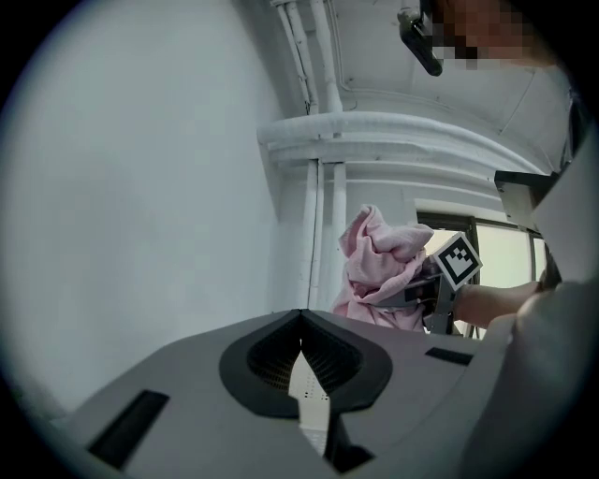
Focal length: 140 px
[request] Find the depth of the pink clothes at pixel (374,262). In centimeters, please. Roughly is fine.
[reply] 20 centimeters
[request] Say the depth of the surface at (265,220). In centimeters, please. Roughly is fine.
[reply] 95 centimeters
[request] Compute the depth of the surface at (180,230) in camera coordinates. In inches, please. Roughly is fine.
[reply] 15 inches
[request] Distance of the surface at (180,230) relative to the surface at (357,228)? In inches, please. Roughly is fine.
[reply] 21 inches
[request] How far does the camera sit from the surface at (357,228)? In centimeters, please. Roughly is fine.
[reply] 24 centimeters
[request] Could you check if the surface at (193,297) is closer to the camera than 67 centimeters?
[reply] Yes
